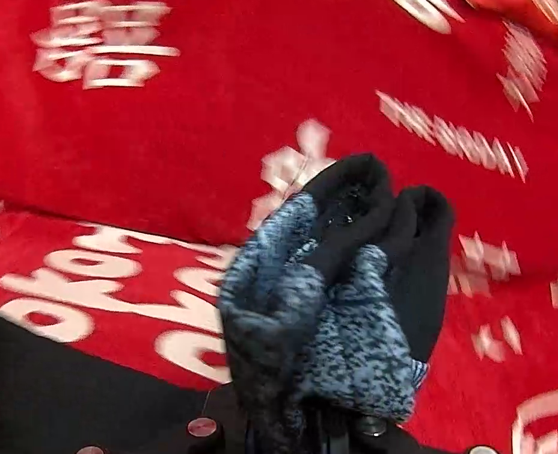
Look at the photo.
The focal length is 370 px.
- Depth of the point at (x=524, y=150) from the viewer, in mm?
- Close to 589 millimetres.
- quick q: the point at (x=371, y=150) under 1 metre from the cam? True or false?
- true
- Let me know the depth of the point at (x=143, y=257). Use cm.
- 50.4 centimetres, roughly.
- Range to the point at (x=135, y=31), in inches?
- Roughly 19.1 inches from the viewpoint.
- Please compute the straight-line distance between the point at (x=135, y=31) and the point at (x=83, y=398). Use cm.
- About 50.7 centimetres.
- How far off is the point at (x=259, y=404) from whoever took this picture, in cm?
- Roughly 7.6 centimetres from the viewpoint.
